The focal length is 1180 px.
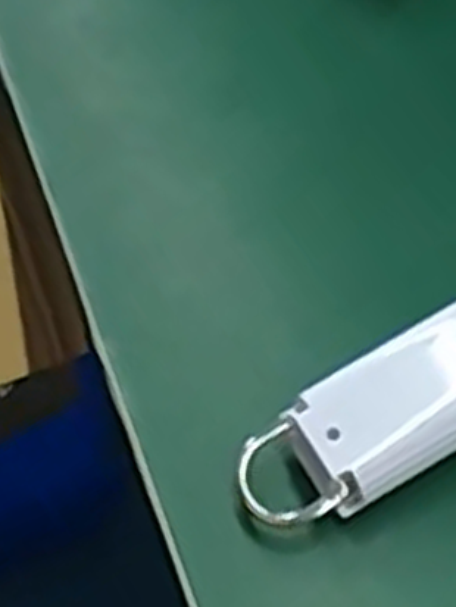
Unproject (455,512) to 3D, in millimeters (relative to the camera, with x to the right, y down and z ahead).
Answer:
(74, 68, 387)

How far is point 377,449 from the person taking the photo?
1.250ft

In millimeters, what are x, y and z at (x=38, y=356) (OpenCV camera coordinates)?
(-95, 26, 595)

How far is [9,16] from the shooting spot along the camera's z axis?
579 millimetres

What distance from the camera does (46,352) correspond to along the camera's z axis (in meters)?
0.592

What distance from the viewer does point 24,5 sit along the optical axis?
578 mm

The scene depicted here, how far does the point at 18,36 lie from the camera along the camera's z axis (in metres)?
0.568

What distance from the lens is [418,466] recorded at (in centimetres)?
38.5

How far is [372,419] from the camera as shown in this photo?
15.04 inches

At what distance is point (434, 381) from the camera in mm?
386

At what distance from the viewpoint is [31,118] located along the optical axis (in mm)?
542
